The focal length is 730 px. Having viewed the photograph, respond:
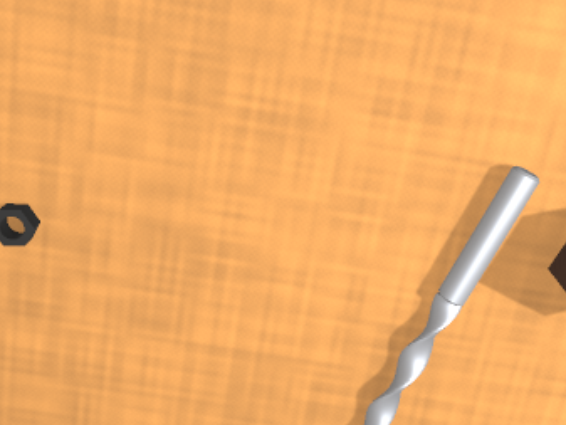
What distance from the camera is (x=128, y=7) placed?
229 millimetres

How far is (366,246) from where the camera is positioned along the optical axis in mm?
253

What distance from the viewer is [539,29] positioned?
22.7 cm

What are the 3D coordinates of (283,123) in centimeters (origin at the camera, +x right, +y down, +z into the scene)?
(0.0, -2.9, 24.0)

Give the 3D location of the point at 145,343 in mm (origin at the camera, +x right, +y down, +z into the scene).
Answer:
(-50, 47, 269)

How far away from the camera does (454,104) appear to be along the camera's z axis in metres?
0.24

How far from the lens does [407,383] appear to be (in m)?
0.26

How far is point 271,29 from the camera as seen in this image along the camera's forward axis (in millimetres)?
230

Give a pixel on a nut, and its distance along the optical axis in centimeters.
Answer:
[7, 232], 25.2 centimeters

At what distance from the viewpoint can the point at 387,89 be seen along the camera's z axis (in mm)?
235

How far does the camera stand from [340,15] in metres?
0.23
